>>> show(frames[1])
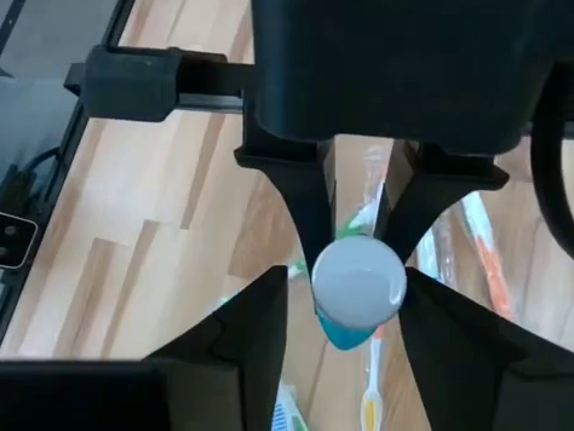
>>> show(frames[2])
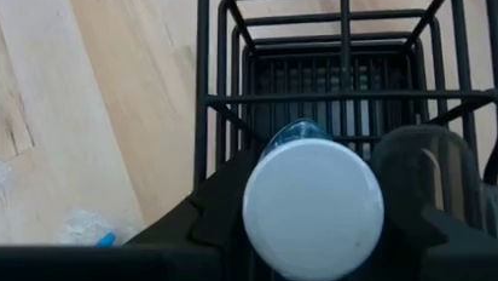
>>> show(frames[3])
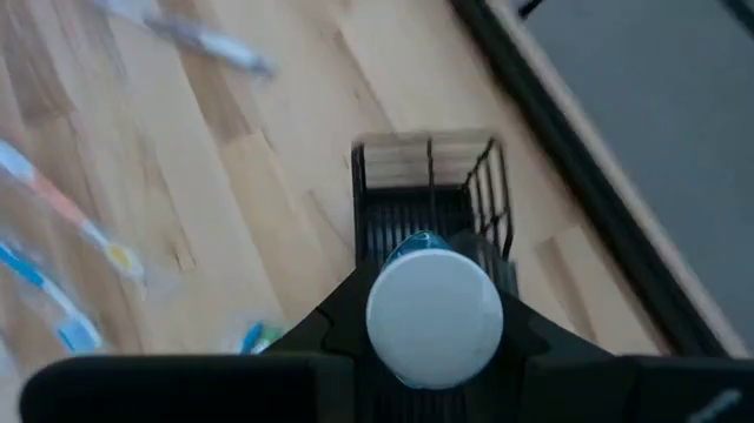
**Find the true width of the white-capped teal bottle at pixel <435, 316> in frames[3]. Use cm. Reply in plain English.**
Around 2.4 cm, I'd say.

